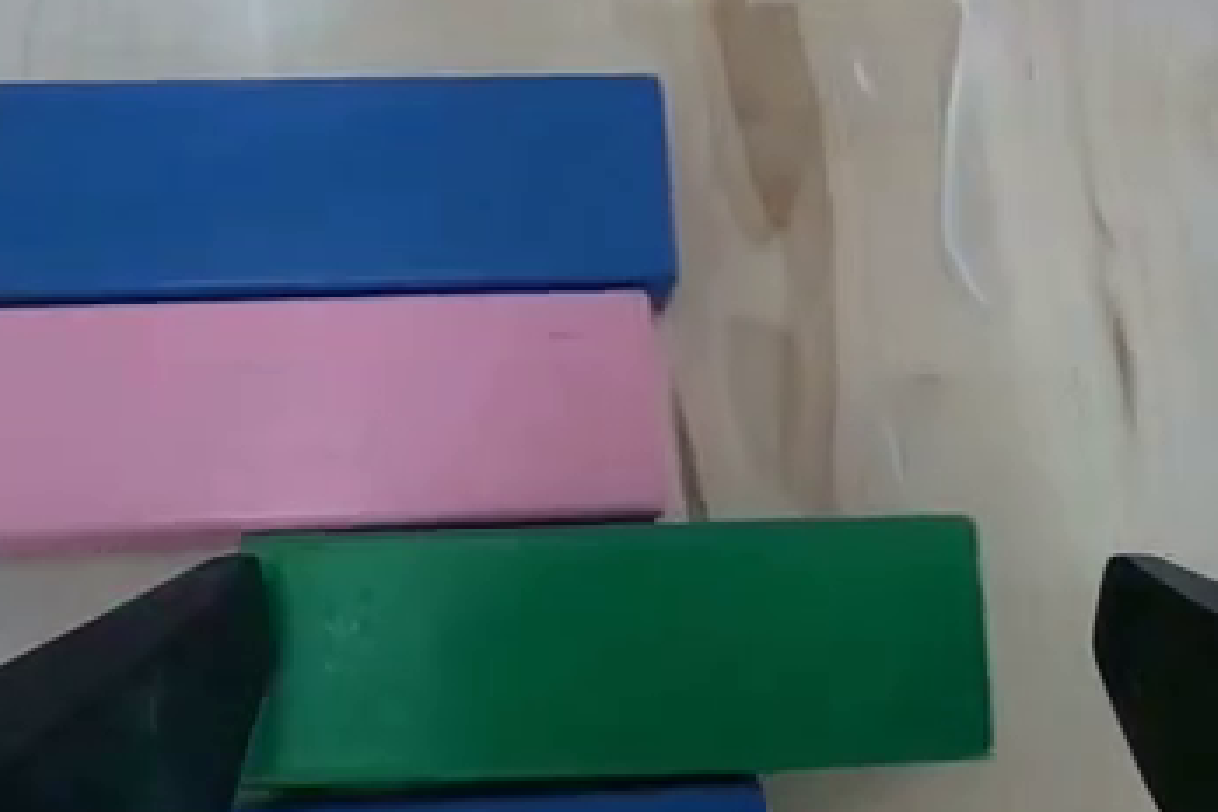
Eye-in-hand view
> With y measured downward from the top of the image, whose center has the lower y number, the green block at (687, 645) or the blue block at (460, 183)?
The blue block.
> In a left-right flipped copy of this picture, which side would the green block at (687, 645) be on relative to the pink bar, left or right?
Left.
> Would the pink bar be on the left or right hand side of a person looking over the camera's shoulder?
Left.
> Once the picture is rotated 180 degrees, which would have the smaller top-origin y pixel value, the pink bar or the green block at (687, 645)?
The green block.
> If the image is covered over from the top downward, is the blue block at (460, 183) hidden before the pink bar?
Yes.
> Which word wrongly describes where the green block at (687, 645) is relative to the blue block at (460, 183), left or right?
Left.
